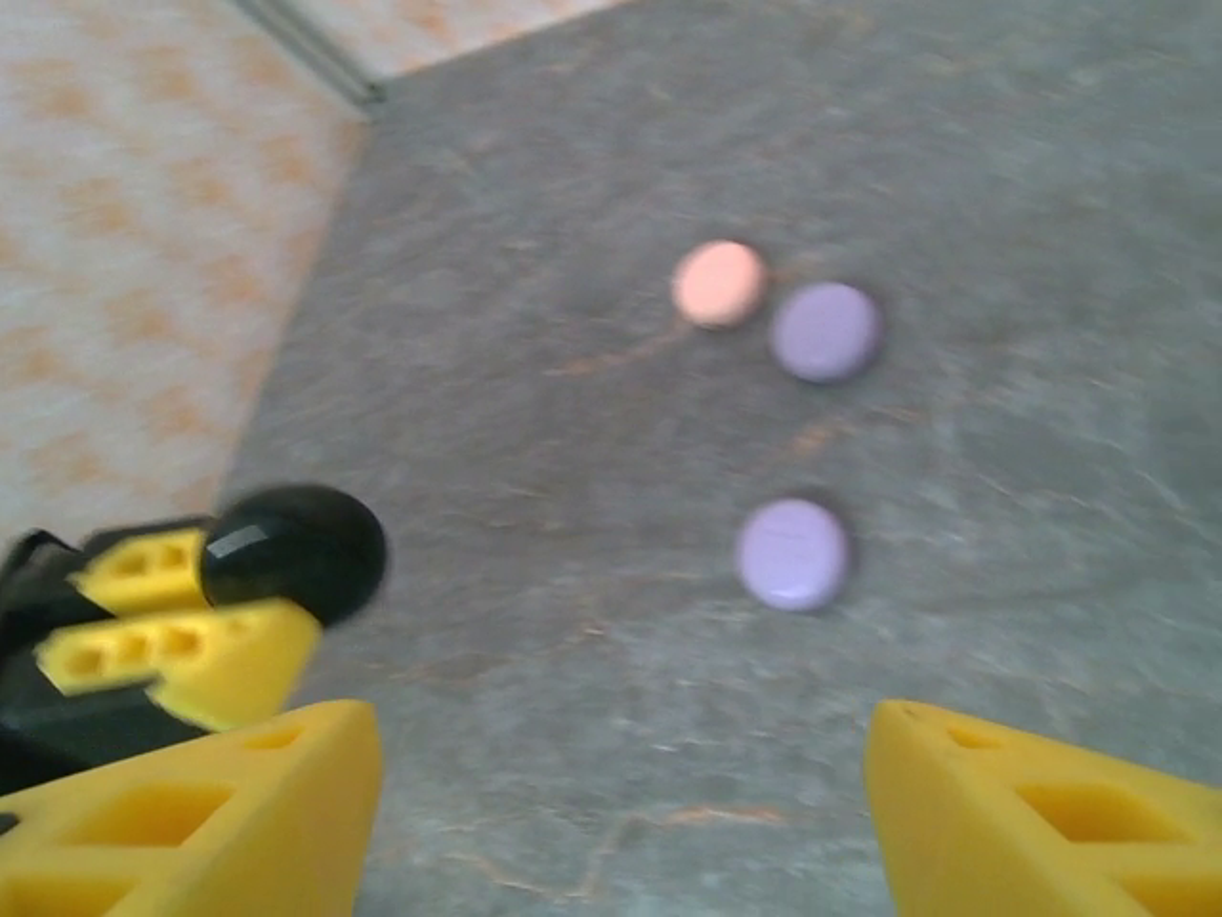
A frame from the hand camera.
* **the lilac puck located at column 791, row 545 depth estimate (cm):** 32.6
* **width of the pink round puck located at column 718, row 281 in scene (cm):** 5.2
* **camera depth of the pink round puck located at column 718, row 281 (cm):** 40.2
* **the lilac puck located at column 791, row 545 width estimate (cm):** 4.9
